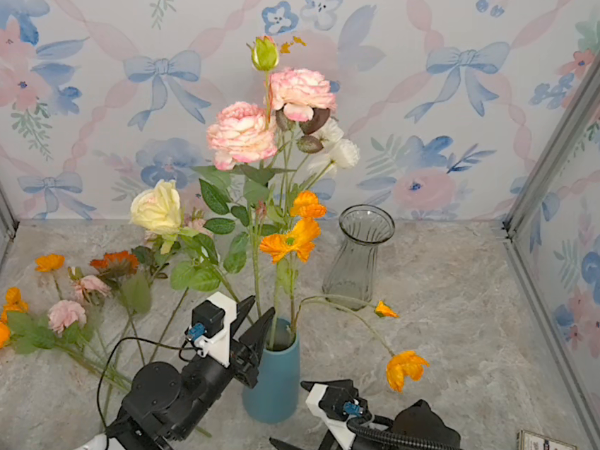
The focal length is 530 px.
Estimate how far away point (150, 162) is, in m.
1.145
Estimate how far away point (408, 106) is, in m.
1.043
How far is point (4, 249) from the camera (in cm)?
124.9
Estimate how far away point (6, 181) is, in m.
1.177
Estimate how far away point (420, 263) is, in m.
1.168
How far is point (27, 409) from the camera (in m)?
0.943
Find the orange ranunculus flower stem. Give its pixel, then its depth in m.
(13, 325), 1.010 m
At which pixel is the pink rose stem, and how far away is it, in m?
(60, 315), 0.996 m
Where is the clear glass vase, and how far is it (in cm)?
(349, 280), 111.4 cm
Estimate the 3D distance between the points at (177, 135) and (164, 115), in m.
0.055
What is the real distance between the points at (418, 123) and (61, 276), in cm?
80.8
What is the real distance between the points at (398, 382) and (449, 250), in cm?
72.1
